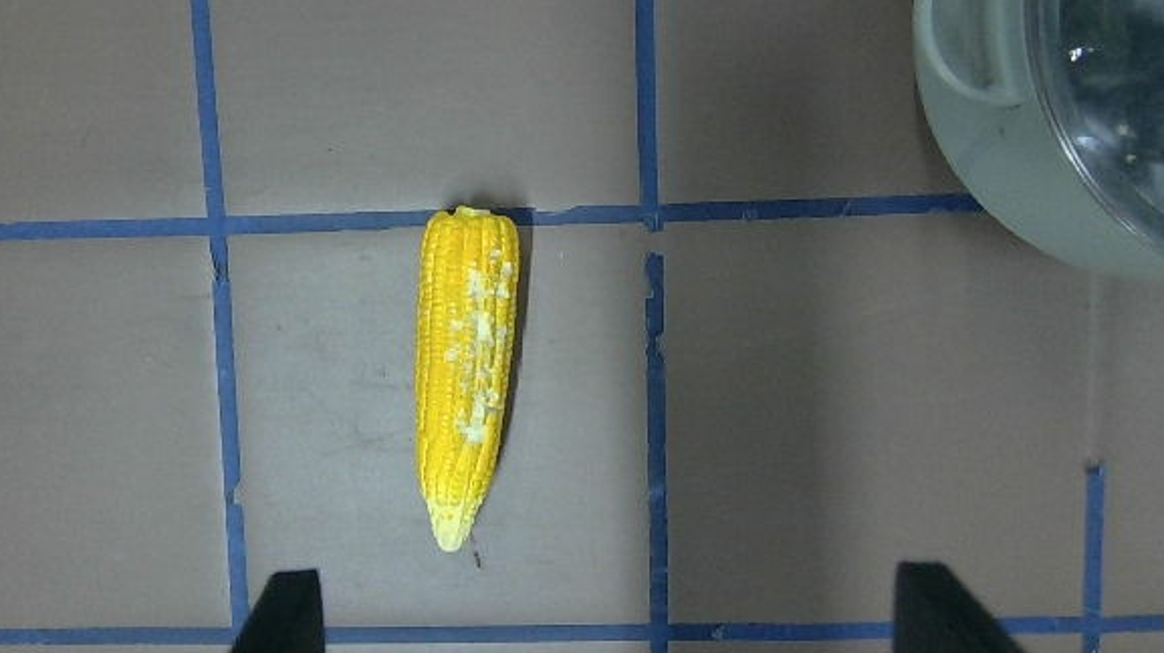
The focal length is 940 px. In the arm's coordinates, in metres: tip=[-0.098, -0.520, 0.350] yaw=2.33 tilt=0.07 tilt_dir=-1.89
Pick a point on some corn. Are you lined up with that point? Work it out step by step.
Corn: at (467, 373)
Going straight down, the gripper lands at: (576, 322)
Gap right in the picture ≈ -0.056 m
Gap up in the picture ≈ -0.018 m
Picture right, in the arm's axes = (cos(yaw), sin(yaw)) = (cos(2.33), sin(2.33)) = (-0.688, 0.725)
Picture up, in the arm's axes = (-sin(yaw), cos(yaw)) = (-0.725, -0.688)
Move = gap right × picture right + gap up × picture up = -0.056 × (-0.688, 0.725) + (-0.018) × (-0.725, -0.688) = (0.052, -0.028) m
New position = tip + move = (-0.098, -0.520) + (0.052, -0.028) = (-0.046, -0.548) m
Length of the move = √(0.052² + (-0.028)²) = 0.059 m
Lined up (within 0.02 m)? 0.059 ≥ 0.02, so no
